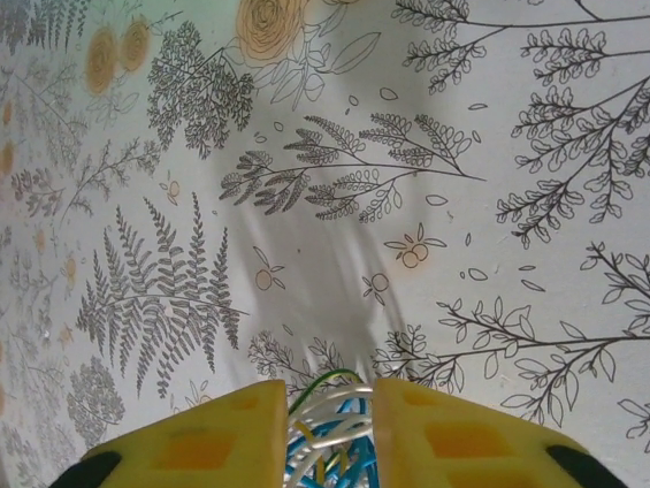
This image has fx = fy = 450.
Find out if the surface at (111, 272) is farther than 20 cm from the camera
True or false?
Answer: true
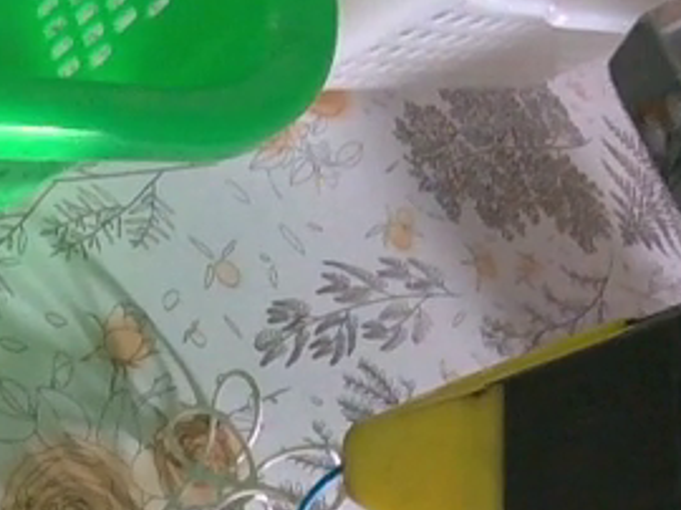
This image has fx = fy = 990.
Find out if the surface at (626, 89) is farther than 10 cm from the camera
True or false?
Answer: true
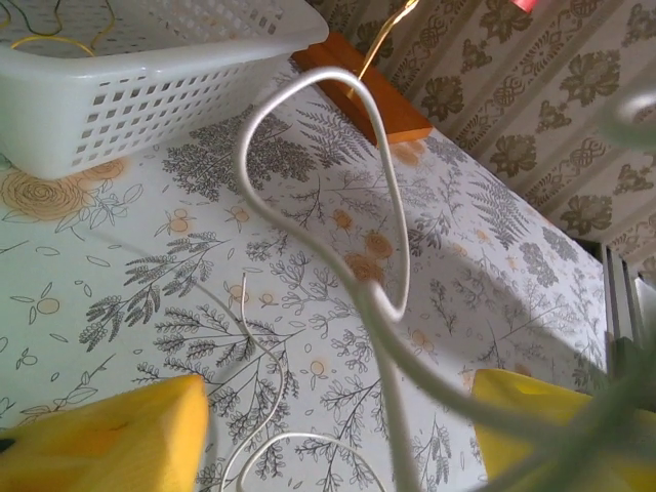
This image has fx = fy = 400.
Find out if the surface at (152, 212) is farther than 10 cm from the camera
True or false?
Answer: true
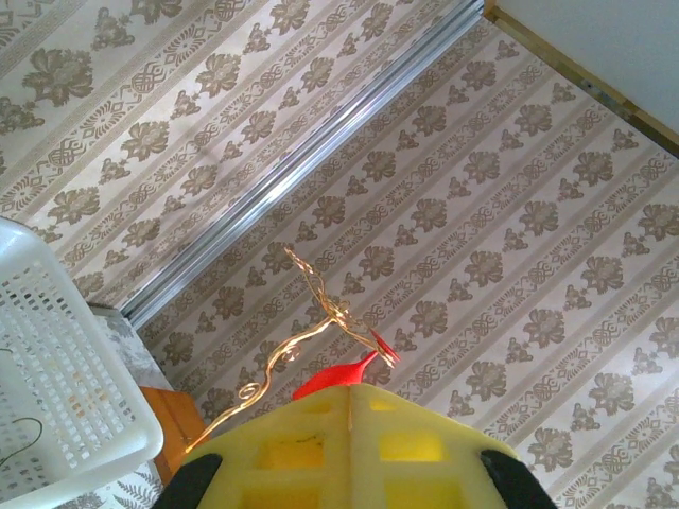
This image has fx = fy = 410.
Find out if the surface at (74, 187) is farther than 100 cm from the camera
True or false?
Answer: false
